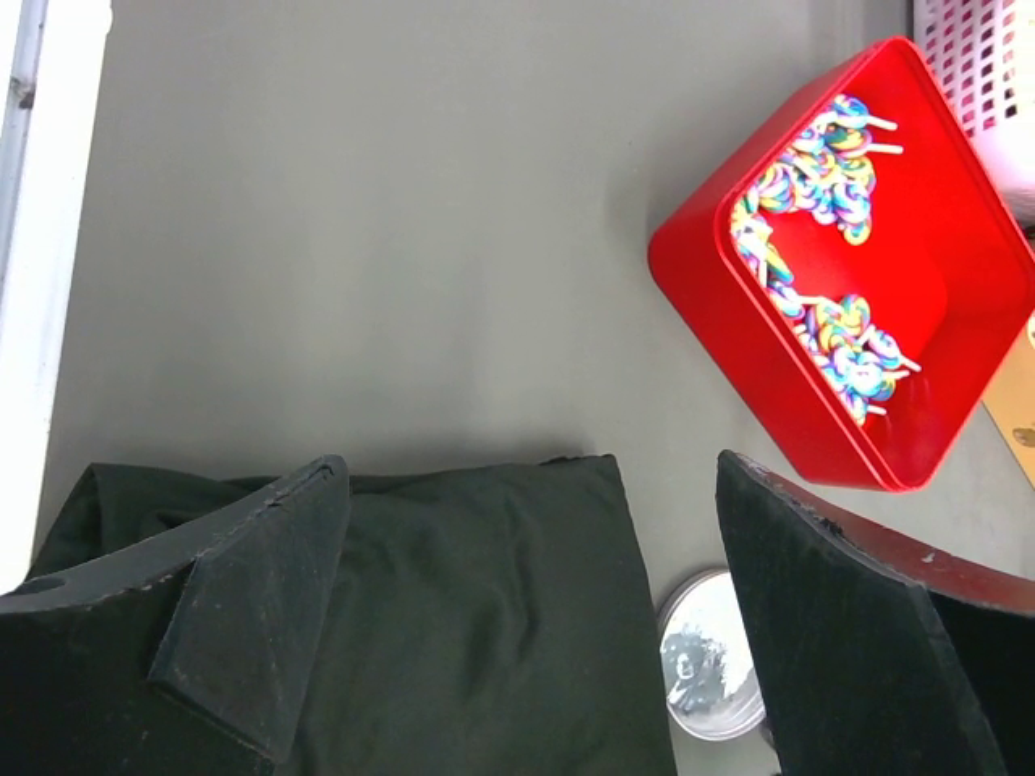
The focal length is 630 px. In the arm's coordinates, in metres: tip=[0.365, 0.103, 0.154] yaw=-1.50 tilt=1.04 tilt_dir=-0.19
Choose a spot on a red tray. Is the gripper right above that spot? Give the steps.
Red tray: at (943, 270)
Spot straight below the gripper: (408, 465)
Offset right in the picture ≈ 0.355 m
Offset up in the picture ≈ 0.126 m
Picture right, in the arm's axes = (cos(yaw), sin(yaw)) = (cos(-1.50), sin(-1.50)) = (0.071, -0.997)
Picture up, in the arm's axes = (-sin(yaw), cos(yaw)) = (0.997, 0.071)
Move = offset right × picture right + offset up × picture up = 0.355 × (0.071, -0.997) + 0.126 × (0.997, 0.071) = (0.151, -0.345) m
Target = tip + move = (0.365, 0.103) + (0.151, -0.345) = (0.516, -0.242) m
Length of the move = √(0.151² + (-0.345)²) = 0.377 m
Lined up (within 0.02 m)? 0.377 ≥ 0.02, so no
